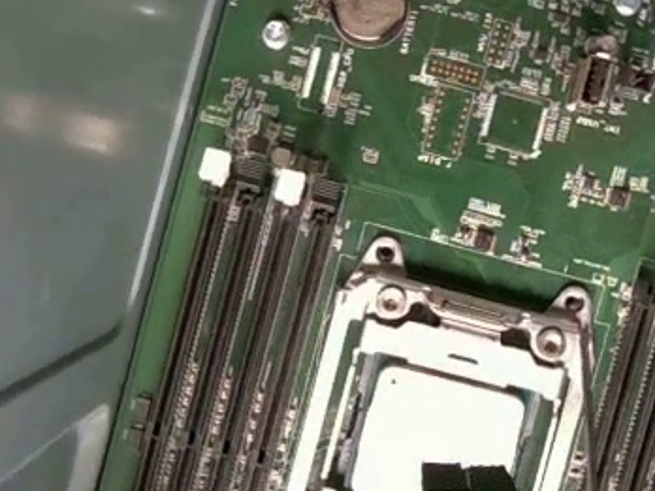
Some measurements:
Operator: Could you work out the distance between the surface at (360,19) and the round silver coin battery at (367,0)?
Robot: 6 millimeters
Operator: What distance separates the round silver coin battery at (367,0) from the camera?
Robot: 202 millimeters
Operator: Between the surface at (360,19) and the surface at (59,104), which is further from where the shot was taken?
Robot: The surface at (360,19)
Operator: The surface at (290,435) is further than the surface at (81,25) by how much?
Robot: 81 millimeters
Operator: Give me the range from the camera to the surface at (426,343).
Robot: 209 millimeters
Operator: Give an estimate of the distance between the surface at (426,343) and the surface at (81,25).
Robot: 121 millimeters
